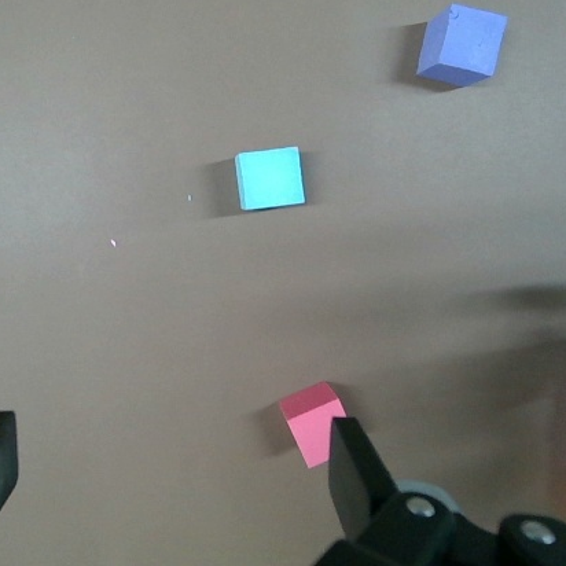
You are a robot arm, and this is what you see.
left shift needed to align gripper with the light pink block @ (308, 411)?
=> No
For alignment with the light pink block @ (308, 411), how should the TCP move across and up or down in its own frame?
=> Right by 0.12 m, then down by 0.15 m
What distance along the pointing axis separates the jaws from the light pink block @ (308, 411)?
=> 0.39 m
